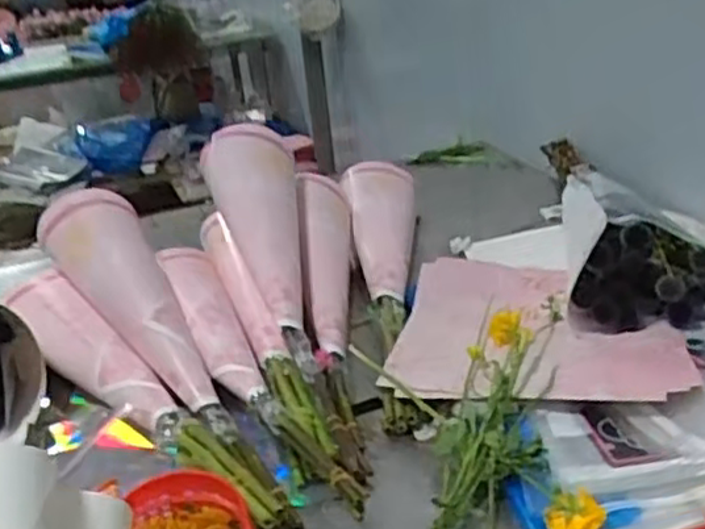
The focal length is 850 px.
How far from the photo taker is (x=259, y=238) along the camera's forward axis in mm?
1170

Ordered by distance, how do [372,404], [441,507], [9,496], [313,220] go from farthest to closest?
1. [313,220]
2. [372,404]
3. [441,507]
4. [9,496]

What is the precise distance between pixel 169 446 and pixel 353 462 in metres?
0.23

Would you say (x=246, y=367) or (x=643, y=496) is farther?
(x=246, y=367)

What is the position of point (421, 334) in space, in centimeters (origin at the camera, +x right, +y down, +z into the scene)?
(9.9, 10.1, 120.4)

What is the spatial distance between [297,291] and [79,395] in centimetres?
32.6

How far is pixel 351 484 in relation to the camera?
0.88 meters

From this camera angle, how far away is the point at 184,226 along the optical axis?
1.73 metres

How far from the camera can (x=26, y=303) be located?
4.158 feet

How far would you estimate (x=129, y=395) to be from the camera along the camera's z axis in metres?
1.08

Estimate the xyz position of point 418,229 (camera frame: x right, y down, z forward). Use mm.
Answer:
(126, -66, 1603)

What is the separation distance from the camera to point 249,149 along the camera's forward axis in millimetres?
1268

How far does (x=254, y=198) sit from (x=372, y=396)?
31.7cm

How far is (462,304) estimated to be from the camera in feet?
4.27

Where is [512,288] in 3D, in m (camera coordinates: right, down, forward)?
(0.255, 0.039, 1.338)

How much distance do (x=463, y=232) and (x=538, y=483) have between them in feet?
2.67

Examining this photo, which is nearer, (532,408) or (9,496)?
(9,496)

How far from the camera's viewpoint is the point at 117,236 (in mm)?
1220

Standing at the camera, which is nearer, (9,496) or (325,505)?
(9,496)

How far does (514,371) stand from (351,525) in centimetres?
30.5

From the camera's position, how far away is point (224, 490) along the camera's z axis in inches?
33.42

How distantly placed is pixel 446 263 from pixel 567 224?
243 mm

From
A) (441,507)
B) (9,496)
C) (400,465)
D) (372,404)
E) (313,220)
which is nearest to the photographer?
(9,496)
